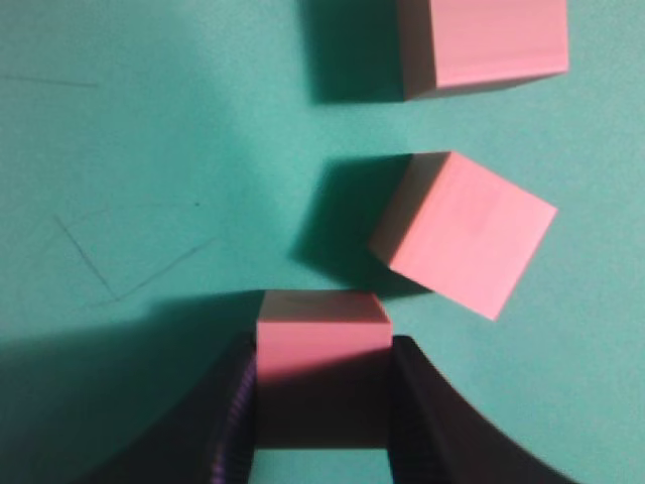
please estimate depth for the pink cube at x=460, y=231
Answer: 11.5 centimetres.
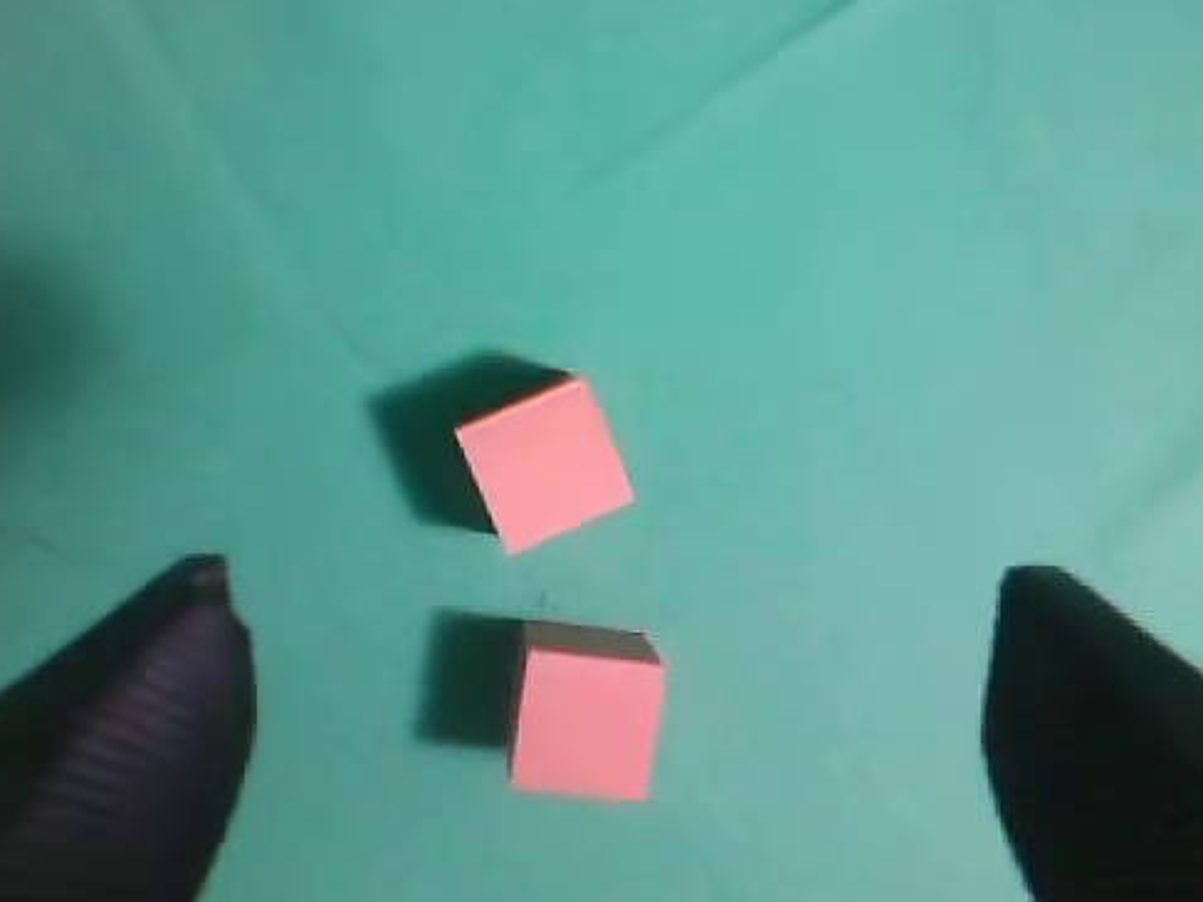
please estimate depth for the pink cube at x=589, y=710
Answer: 26.7 centimetres.
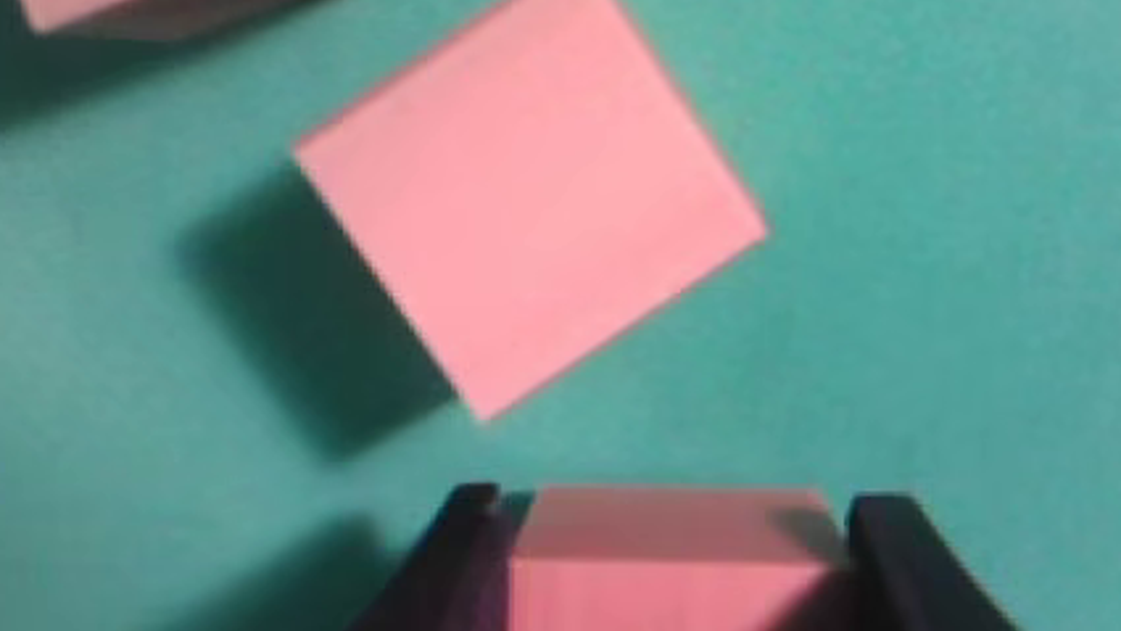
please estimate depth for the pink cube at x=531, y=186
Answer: 11.2 centimetres.
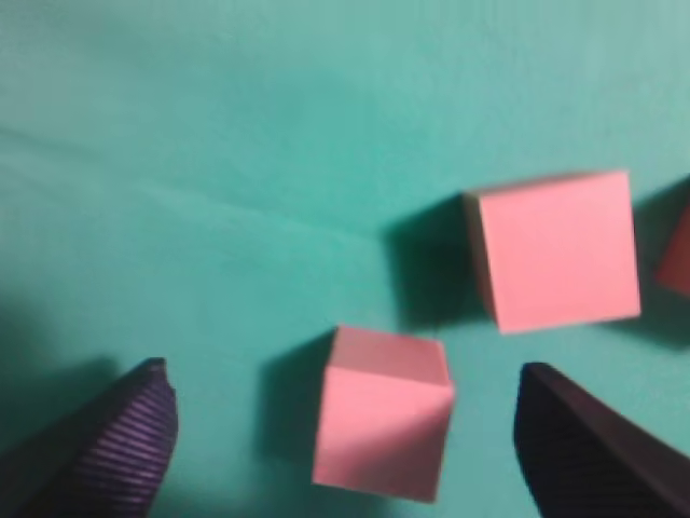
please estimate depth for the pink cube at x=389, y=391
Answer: 13.0 centimetres.
